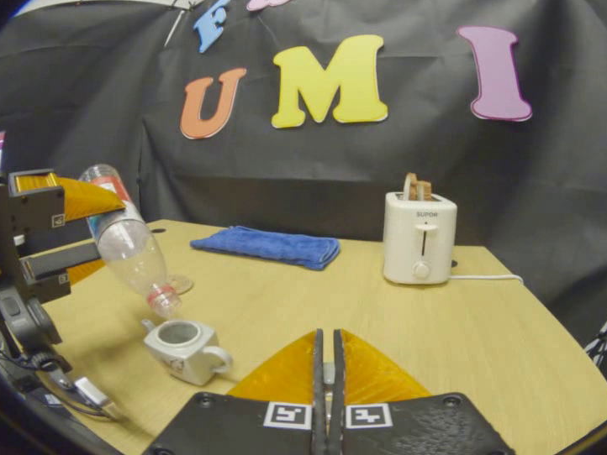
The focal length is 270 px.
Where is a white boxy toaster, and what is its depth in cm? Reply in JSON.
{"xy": [419, 237], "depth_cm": 42.8}
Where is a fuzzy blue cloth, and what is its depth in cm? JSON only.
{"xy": [266, 246], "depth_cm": 61.6}
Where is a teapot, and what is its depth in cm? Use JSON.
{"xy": [182, 348], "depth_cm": 17.6}
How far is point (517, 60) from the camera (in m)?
0.420
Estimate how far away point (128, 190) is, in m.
0.965
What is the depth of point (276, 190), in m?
0.791
